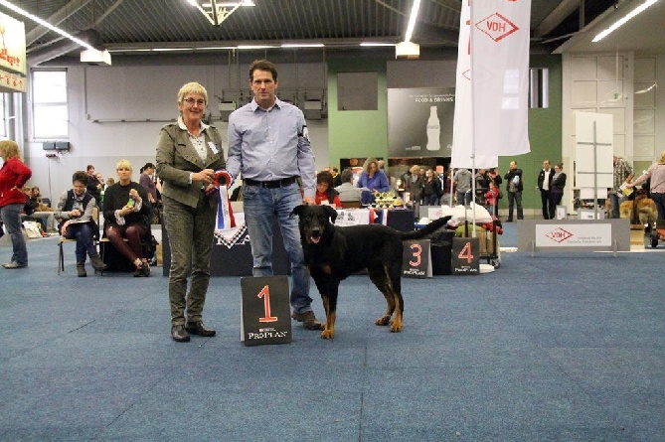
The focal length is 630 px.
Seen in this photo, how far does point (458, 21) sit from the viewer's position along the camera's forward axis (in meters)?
15.7

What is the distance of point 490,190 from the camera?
43.8 feet

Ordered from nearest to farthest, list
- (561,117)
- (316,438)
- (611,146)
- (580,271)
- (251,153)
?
(316,438) < (251,153) < (580,271) < (611,146) < (561,117)

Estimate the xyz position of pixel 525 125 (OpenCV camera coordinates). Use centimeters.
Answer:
(192, -95, 630)

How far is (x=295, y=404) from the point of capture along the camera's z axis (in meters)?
2.43

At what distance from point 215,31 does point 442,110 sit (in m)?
6.41

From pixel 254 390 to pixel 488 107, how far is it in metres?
4.46

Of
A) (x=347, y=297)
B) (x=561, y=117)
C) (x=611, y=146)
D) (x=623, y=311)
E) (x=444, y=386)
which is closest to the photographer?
(x=444, y=386)

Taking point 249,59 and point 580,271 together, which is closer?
point 580,271

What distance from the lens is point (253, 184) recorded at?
366cm

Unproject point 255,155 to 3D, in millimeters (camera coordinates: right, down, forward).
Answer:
(-439, -376, 3625)

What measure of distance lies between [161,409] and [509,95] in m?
4.92

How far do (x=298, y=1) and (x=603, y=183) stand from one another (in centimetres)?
834

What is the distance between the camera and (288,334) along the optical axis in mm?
3481

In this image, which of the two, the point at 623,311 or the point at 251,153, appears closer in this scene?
the point at 251,153

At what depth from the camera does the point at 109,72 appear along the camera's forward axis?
1939cm

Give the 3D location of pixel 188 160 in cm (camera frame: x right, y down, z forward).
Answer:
(-81, -34, 355)

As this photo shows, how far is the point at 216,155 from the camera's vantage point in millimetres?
3680

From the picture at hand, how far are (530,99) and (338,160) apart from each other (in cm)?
575

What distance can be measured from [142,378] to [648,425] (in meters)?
2.05

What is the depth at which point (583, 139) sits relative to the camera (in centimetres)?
845

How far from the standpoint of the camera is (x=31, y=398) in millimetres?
2580

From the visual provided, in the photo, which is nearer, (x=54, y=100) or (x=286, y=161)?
(x=286, y=161)
